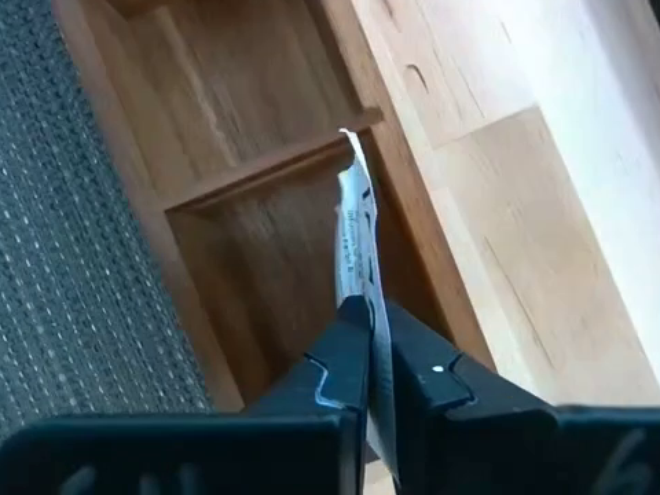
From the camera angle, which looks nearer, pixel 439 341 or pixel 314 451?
pixel 314 451

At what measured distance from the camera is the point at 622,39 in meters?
0.169

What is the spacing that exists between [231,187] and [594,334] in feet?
0.495

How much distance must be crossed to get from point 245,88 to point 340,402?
14.1 centimetres

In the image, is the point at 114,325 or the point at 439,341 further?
the point at 114,325

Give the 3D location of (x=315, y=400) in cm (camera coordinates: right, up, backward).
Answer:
(-0.2, -2.1, -6.1)

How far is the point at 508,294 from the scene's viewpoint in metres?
0.173

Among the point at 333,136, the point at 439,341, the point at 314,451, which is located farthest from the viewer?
the point at 333,136

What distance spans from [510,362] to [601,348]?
0.036m

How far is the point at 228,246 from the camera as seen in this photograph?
172 millimetres

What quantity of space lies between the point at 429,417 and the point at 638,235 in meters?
0.153

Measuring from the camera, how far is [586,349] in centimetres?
17.3

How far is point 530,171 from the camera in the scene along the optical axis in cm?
17.2

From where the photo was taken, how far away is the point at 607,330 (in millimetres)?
173

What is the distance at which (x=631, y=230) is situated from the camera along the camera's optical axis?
17.1 cm

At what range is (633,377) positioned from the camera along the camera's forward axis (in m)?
0.173

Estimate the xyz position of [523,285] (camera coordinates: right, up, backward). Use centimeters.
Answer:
(7.5, -1.5, -17.3)
